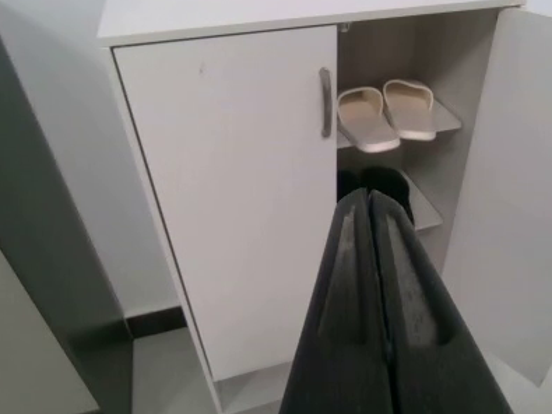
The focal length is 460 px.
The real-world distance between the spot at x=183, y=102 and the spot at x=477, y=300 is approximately 618 millimetres.
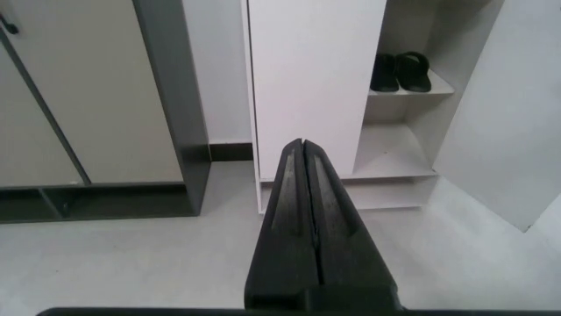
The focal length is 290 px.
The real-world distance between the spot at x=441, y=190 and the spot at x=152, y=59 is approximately 878 millimetres.
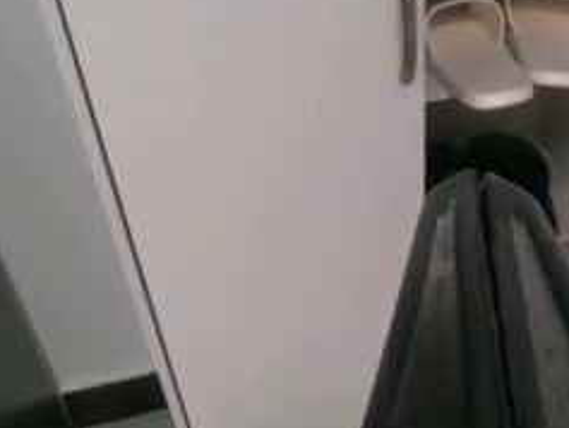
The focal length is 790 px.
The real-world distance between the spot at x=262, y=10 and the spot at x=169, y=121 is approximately 105 millimetres.
